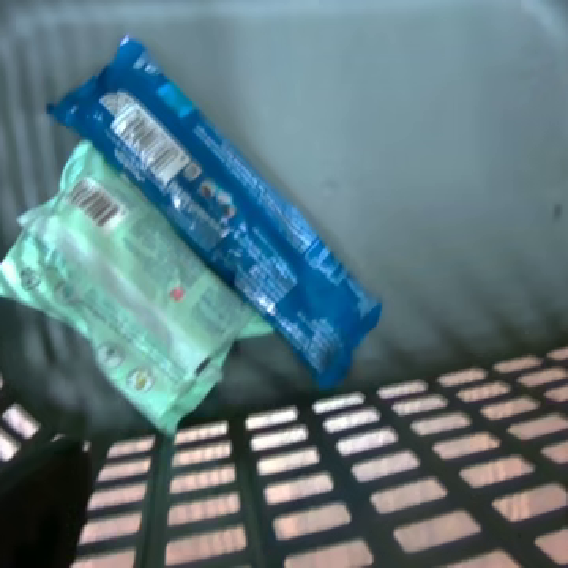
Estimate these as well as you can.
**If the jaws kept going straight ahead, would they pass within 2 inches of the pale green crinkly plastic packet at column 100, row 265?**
No.

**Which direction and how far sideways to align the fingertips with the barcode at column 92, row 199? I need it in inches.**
4 inches to the left.

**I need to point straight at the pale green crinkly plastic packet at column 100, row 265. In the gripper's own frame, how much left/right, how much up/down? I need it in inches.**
4 inches to the left, then 1 inch down.

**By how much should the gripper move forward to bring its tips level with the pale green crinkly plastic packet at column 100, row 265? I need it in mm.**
Approx. 150 millimeters.

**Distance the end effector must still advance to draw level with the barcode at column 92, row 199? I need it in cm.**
Approx. 17 centimeters.

